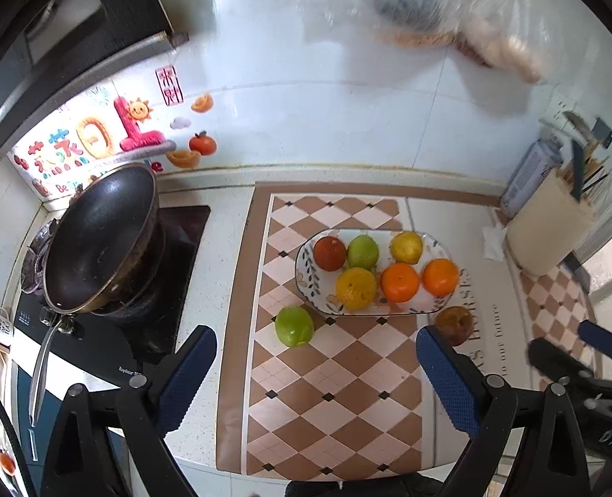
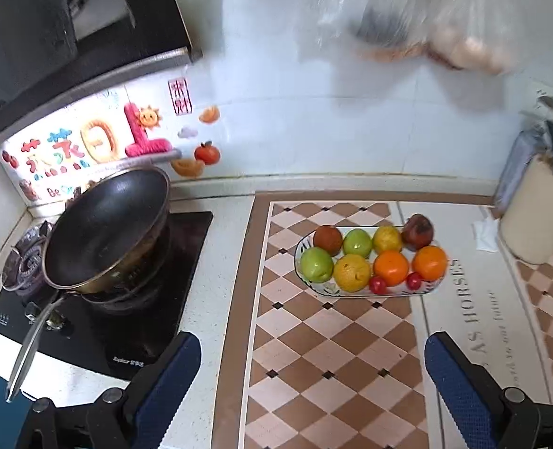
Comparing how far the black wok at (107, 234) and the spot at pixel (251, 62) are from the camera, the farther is the black wok at (107, 234).
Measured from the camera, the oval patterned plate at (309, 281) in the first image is 41.2 cm away.
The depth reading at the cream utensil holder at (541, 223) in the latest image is 39.4 cm.
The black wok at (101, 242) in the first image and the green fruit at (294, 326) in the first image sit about 44.1 cm from each other.
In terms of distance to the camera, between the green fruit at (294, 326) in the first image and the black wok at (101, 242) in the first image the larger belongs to the black wok.
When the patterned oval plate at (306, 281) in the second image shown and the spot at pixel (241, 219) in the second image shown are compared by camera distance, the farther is the spot at pixel (241, 219) in the second image shown.
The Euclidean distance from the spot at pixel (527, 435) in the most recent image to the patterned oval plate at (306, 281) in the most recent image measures 43.8 cm.
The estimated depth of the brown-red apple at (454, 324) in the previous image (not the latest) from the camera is 32.1 cm.
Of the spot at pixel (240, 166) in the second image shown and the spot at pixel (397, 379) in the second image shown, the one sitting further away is the spot at pixel (240, 166) in the second image shown.
